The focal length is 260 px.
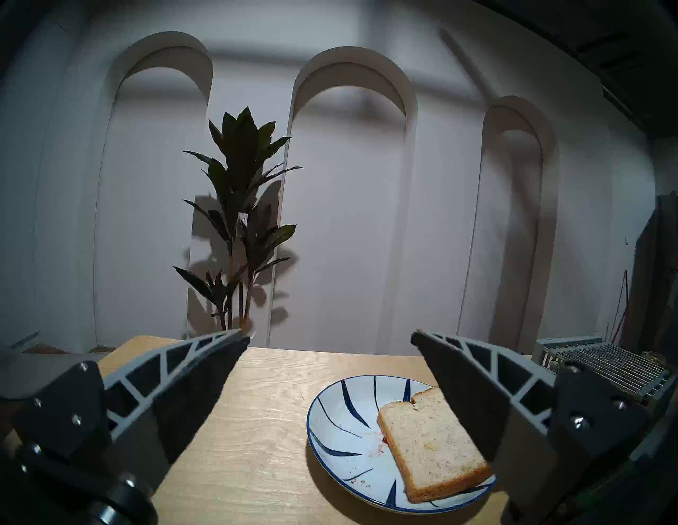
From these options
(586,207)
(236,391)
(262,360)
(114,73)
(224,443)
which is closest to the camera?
(224,443)

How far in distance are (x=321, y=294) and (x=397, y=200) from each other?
2.759 ft

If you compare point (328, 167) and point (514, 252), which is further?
point (514, 252)

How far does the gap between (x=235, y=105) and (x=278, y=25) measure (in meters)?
0.613

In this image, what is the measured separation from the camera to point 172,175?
1556 millimetres

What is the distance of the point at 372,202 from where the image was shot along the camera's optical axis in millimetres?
1765

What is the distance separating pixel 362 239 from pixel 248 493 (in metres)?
1.653

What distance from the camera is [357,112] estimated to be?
1.693 metres

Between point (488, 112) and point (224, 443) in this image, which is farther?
point (488, 112)

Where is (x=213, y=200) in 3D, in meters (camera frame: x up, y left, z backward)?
(0.348, 0.702, -1.438)

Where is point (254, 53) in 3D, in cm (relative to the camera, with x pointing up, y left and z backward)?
(125.1, 48.8, -138.0)

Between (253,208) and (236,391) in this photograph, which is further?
(253,208)

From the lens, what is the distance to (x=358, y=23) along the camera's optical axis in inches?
56.98

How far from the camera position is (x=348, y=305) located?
181.3 cm

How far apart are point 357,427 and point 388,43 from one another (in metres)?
2.037

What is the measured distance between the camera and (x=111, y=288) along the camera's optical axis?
5.165 ft

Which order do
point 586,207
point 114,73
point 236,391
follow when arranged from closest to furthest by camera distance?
point 236,391 → point 114,73 → point 586,207

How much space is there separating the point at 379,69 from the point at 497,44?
39.72 inches

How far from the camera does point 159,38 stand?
1314 mm

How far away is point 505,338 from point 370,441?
2310 millimetres

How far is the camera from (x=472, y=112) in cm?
160.6

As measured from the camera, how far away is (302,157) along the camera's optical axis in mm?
1674

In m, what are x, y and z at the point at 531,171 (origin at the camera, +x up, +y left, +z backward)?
(0.743, -1.630, -1.922)
